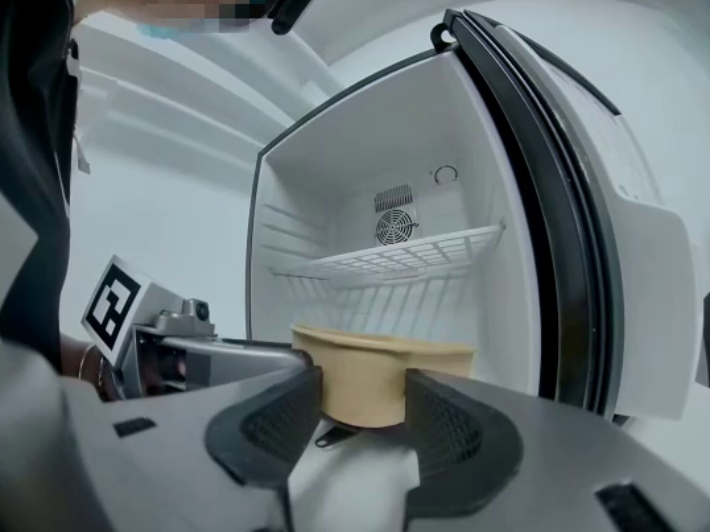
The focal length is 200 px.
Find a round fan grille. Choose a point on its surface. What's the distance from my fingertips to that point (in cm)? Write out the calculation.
Where the fingertips would meet: at (353, 368), depth ≈ 10.7 cm
Round fan grille: at (396, 226), depth ≈ 41.1 cm
Ahead = object depth - fingertip depth = 41.1 - 10.7 = 30.4 cm
Right of the fingertips ≈ 7.2 cm
Down from the fingertips ≈ -15.6 cm
Straight-line distance = sqrt(ahead^2 + right^2 + down^2) = sqrt(30.4^2 + 7.2^2 + (-15.6)^2) = 34.9 cm
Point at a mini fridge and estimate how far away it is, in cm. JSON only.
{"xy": [473, 196], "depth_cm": 30.6}
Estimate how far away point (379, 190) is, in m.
0.444
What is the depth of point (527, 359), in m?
0.126
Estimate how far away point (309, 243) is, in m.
0.438
